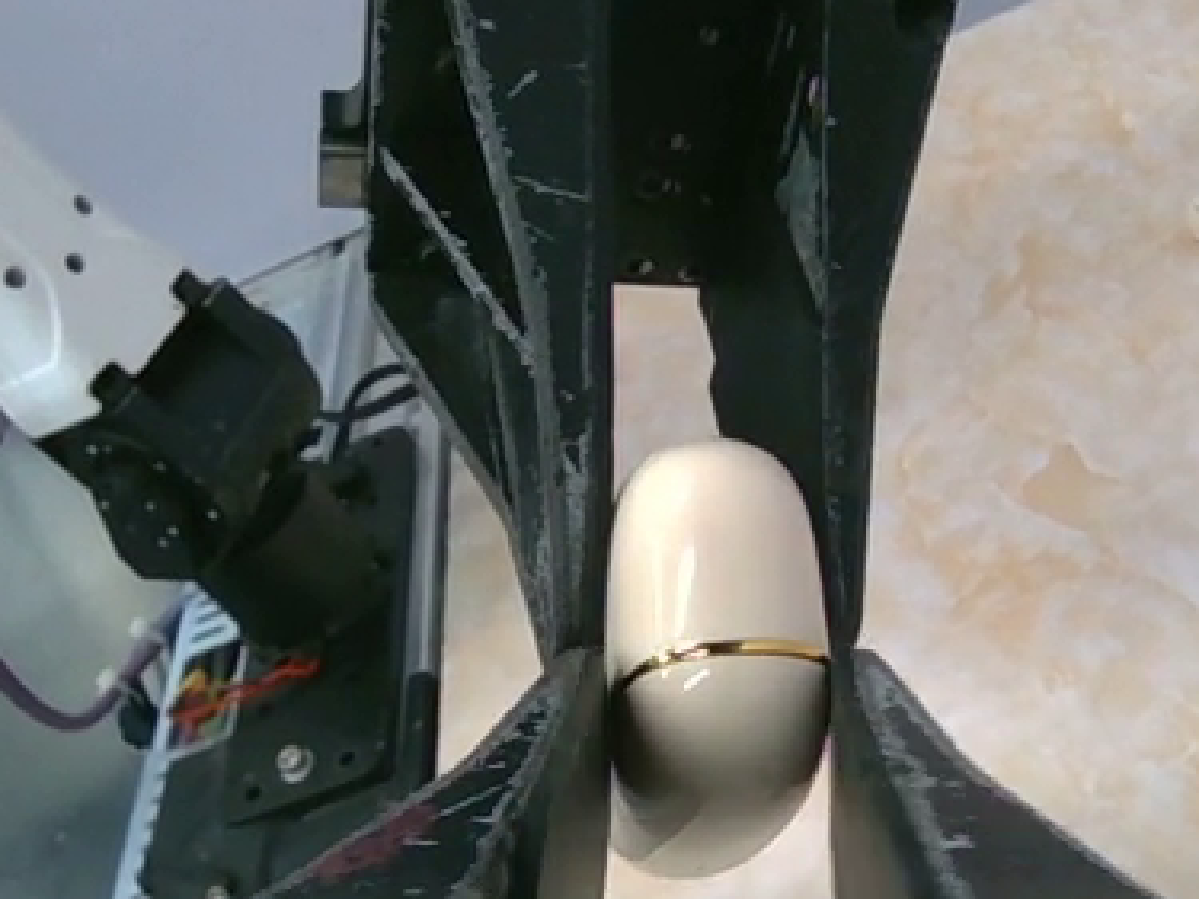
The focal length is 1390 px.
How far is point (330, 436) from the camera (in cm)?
65.7
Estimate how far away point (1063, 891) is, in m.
0.084
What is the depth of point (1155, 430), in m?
0.476
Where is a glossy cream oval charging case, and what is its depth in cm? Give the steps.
Position in the image: (717, 609)
Endpoints: (716, 439), (716, 871)
Span in the image = 871 - 439 = 432 px
Actual span ≈ 4.6 cm
Depth = focal length · actual span / span in the image = 1390 · 4.6 / 432 = 14.8 cm
